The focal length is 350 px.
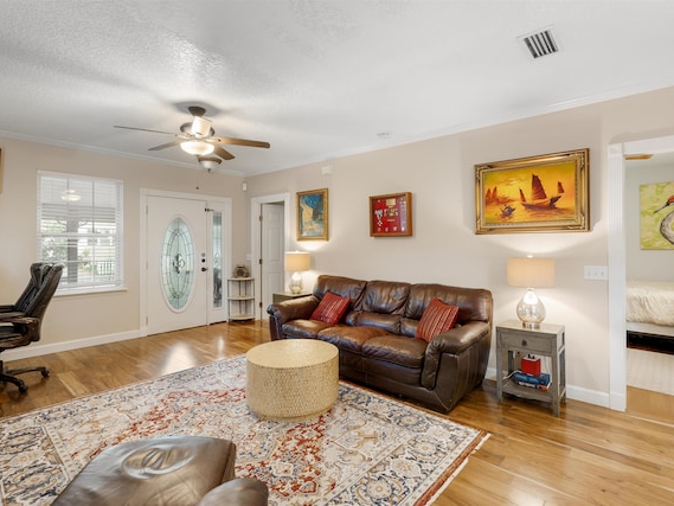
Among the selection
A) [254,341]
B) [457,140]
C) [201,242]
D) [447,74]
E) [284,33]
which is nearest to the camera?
[284,33]

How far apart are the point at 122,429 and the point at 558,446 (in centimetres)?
298

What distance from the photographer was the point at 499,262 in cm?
341

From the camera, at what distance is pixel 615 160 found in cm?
278

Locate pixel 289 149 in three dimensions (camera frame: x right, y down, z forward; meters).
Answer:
(-0.63, -1.38, 4.78)

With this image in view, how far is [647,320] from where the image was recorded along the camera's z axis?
13.8ft

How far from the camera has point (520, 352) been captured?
124 inches

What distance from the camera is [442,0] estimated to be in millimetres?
1825

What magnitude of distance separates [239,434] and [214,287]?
3.82 metres

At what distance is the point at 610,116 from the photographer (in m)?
2.83

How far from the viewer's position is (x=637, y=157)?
9.42ft

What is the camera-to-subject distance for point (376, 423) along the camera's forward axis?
8.40 feet

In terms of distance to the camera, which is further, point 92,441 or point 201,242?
point 201,242

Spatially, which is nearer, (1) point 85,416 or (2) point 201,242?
(1) point 85,416

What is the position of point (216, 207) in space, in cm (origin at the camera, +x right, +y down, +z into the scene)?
(-200, -75, 596)

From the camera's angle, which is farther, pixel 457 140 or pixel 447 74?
pixel 457 140

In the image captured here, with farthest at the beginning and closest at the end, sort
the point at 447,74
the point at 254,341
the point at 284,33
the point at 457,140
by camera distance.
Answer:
the point at 254,341
the point at 457,140
the point at 447,74
the point at 284,33

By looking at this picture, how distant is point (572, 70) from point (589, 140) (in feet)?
2.27

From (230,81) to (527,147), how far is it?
2656mm

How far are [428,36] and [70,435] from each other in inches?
139

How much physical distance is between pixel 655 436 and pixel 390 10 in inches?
127

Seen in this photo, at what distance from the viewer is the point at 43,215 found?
173 inches

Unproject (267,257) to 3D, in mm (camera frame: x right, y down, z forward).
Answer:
(-1236, 84, 6348)
